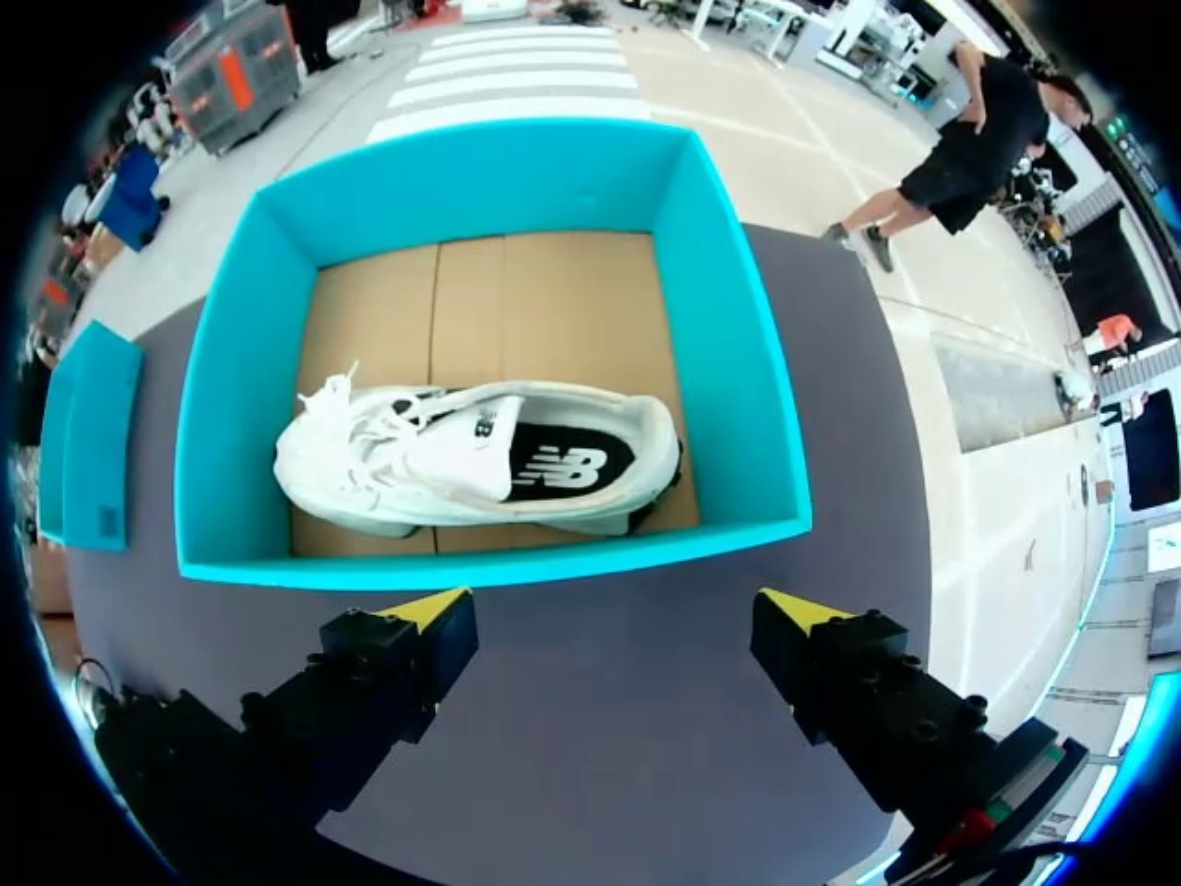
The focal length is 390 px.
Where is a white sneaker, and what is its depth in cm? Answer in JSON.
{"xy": [567, 456], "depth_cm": 25.5}
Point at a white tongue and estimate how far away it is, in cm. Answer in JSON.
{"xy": [462, 451], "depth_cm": 18.6}
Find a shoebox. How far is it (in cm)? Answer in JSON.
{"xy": [436, 257], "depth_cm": 30.6}
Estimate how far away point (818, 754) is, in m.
0.28
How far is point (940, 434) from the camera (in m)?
1.38
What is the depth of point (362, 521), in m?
0.21
